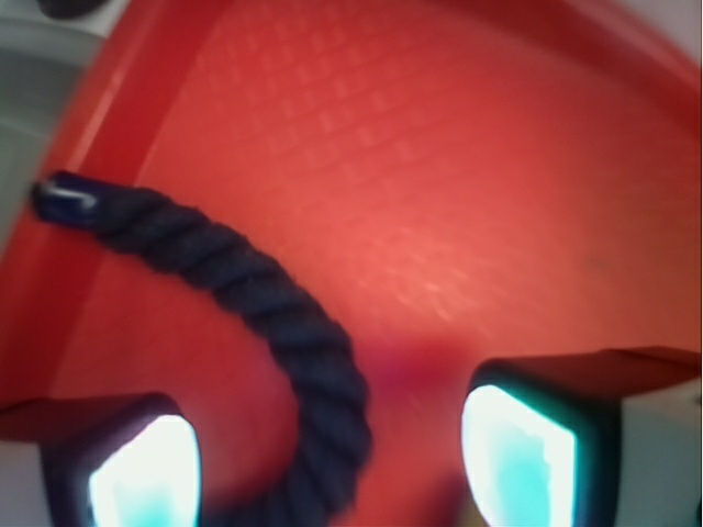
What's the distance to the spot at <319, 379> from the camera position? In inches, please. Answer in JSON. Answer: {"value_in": 3.9}
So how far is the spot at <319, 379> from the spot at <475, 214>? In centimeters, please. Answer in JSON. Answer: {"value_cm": 6.9}
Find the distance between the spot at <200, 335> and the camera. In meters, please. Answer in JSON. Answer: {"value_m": 0.109}
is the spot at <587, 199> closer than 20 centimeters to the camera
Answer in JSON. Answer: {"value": true}
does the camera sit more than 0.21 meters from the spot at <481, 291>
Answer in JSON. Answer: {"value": false}
